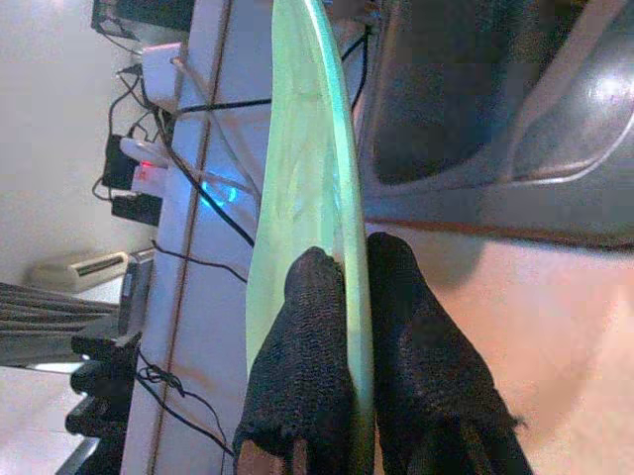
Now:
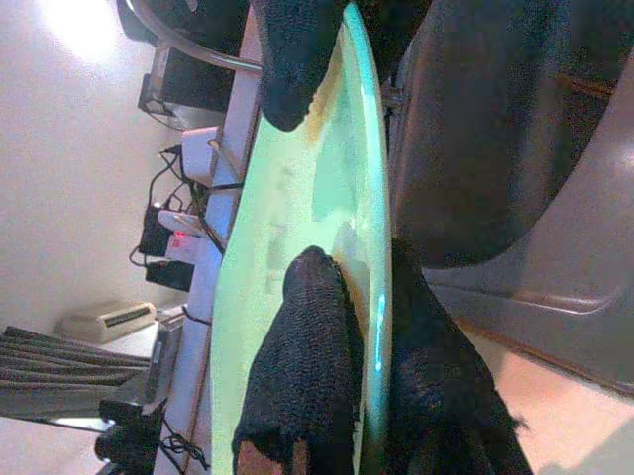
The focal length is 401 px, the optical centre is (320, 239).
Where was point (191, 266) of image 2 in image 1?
[159, 200]
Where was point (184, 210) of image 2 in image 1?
[150, 140]
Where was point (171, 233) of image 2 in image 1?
[137, 163]
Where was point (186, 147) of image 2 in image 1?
[147, 68]
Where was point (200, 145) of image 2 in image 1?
[163, 66]
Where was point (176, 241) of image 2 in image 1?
[142, 173]
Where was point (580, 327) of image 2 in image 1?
[566, 196]
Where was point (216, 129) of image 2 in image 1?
[179, 46]
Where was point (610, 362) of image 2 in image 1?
[597, 225]
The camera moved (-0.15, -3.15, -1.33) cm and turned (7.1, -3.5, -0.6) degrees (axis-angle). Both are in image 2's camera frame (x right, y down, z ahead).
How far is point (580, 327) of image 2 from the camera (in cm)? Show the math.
In image 1: (566, 196)
Lens distortion: small
Without the rotation = (566, 196) rotated by (-7.1, 3.5, 0.6) degrees = (600, 248)
Disparity in y = 248 - 327 = -79 px
Pixels from centre = 248 - 239 = 9 px
Depth = (focal length · move down - pixels from centre · move ahead) / disparity = (401 · (-3.15) - 9 · (-1.33)) / (-79) = (-1263.15 - (-11.97)) / (-79) = -1251.18 / (-79) = 15.8 cm
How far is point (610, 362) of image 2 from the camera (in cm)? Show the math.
In image 1: (597, 225)
Lens distortion: small
Without the rotation = (597, 225) rotated by (-7.1, 3.5, 0.6) degrees = (636, 278)
Disparity in y = 278 - 362 = -84 px
Pixels from centre = 278 - 239 = 39 px
Depth = (focal length · move down - pixels from centre · move ahead) / disparity = (401 · (-3.15) - 39 · (-1.33)) / (-84) = (-1263.15 - (-51.87)) / (-84) = -1211.28 / (-84) = 14.4 cm
